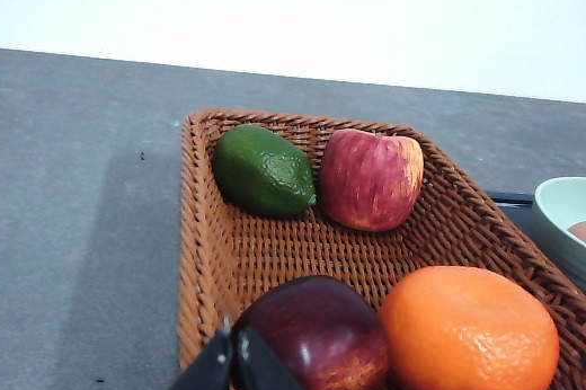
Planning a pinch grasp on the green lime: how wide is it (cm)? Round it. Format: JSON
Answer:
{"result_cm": 6}
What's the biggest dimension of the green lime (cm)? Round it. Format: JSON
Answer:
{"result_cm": 8}
